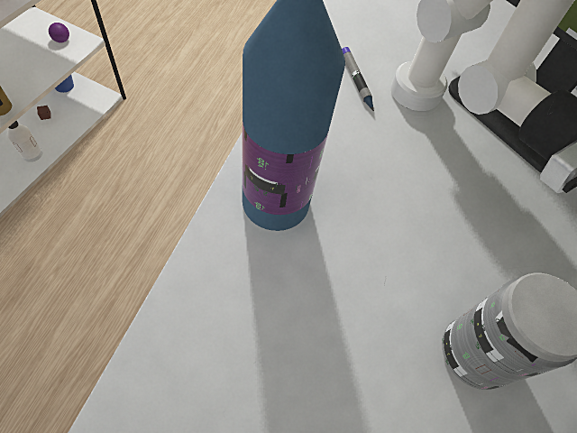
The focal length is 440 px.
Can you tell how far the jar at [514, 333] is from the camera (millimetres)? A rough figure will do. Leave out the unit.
370
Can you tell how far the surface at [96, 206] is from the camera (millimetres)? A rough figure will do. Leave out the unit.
1355
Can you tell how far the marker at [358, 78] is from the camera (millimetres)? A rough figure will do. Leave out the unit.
685
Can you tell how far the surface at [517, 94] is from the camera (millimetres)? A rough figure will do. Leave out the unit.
516
